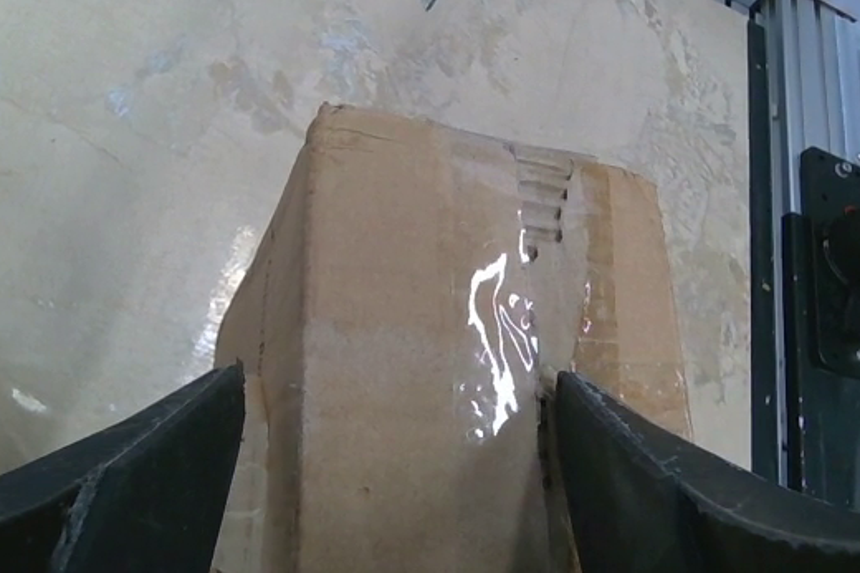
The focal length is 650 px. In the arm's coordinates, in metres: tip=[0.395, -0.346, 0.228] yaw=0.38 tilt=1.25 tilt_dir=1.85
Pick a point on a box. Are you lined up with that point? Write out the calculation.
Box: at (439, 264)
Going straight down, the gripper lands at: (396, 383)
Gap right in the image ≈ 0.007 m
Gap up in the image ≈ 0.026 m
Image right, in the arm's axes = (cos(yaw), sin(yaw)) = (cos(0.38), sin(0.38)) = (0.929, 0.371)
Image up, in the arm's axes = (-sin(yaw), cos(yaw)) = (-0.371, 0.929)
Move = gap right · image right + gap up · image up = 0.007 · (0.929, 0.371) + 0.026 · (-0.371, 0.929) = (-0.003, 0.027) m
Target = tip + move = (0.395, -0.346) + (-0.003, 0.027) = (0.392, -0.319) m
Distance to move = √((-0.003)² + 0.027²) = 0.027 m
Lined up (within 0.02 m)? 0.027 ≥ 0.02, so no
